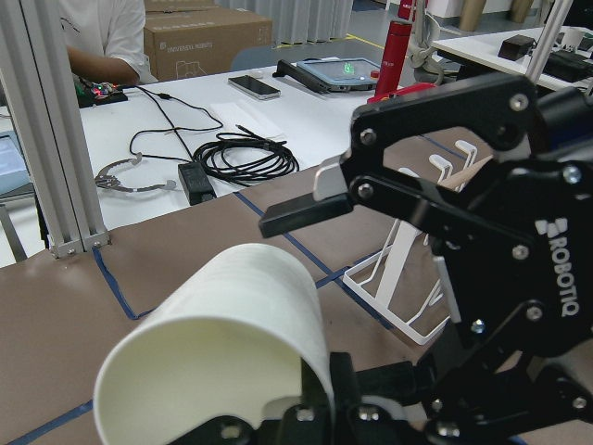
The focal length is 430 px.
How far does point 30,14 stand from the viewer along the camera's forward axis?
0.387 meters

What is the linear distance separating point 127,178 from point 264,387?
0.742m

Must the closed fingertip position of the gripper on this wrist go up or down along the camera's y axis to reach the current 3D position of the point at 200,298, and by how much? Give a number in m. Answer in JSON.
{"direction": "up", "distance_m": 0.034}

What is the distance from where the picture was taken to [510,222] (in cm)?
15.3

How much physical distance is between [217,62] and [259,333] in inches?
118.41

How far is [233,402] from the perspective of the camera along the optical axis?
0.182 meters

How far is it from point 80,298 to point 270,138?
63.8 cm

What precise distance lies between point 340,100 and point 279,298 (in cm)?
120.6

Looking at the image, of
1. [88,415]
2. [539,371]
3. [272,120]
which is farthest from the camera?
[272,120]

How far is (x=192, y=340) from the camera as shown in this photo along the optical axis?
0.178m

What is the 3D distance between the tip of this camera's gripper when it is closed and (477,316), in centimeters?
6.1

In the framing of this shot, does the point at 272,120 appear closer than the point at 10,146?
No

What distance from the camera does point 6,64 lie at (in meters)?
0.394

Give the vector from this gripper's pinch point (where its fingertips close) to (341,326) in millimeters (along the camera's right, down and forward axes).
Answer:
(38, 65, 353)

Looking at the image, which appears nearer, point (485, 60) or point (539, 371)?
point (539, 371)

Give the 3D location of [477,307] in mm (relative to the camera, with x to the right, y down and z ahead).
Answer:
(69, 32, 166)

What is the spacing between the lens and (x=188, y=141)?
0.987 m

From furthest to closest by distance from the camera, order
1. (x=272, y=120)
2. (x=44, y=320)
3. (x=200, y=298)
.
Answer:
(x=272, y=120), (x=44, y=320), (x=200, y=298)

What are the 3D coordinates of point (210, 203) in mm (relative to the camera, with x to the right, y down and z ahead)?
(-139, -33, 680)

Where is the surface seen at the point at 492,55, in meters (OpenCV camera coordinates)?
(0.845, -0.739, 1.873)

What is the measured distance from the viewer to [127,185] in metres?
0.823

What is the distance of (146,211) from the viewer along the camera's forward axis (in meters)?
0.767

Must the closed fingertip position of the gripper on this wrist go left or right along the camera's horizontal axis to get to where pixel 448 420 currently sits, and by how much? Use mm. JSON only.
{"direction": "right", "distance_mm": 25}

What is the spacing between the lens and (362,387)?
0.202m

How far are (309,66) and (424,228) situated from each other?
1.343 m

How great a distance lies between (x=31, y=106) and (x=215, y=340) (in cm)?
37.3

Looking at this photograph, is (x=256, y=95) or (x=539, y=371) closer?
(x=539, y=371)
